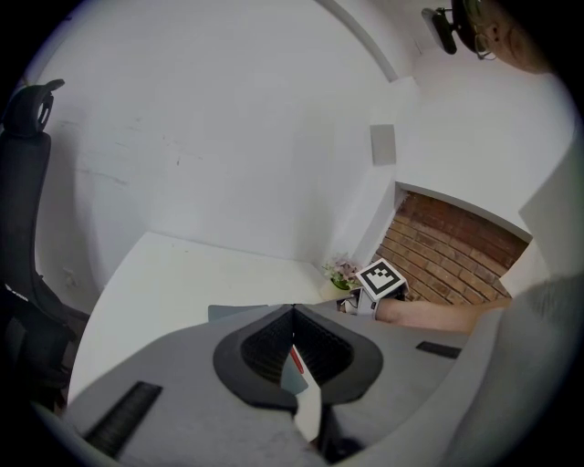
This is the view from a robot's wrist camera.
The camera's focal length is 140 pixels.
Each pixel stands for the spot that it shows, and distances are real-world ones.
Measured point to point, the spot at pixel (x=281, y=189) and the spot at pixel (x=255, y=120) are 11.1 inches apart.
Of the spot at pixel (x=182, y=163) and the spot at pixel (x=269, y=176), the more distant from the viewpoint is the spot at pixel (x=269, y=176).
The additional distance from the camera to the spot at pixel (x=316, y=243), beyond the spot at pixel (x=281, y=189), is 9.0 inches.
Measured in 3D, the distance from the spot at pixel (x=171, y=240) to the spot at pixel (x=347, y=209) is 34.8 inches.
In this photo, of the spot at pixel (x=347, y=209) and the spot at pixel (x=171, y=240), the one closer to the camera is the spot at pixel (x=171, y=240).
The spot at pixel (x=255, y=120) has a depth from the camera of 15.9 inches.
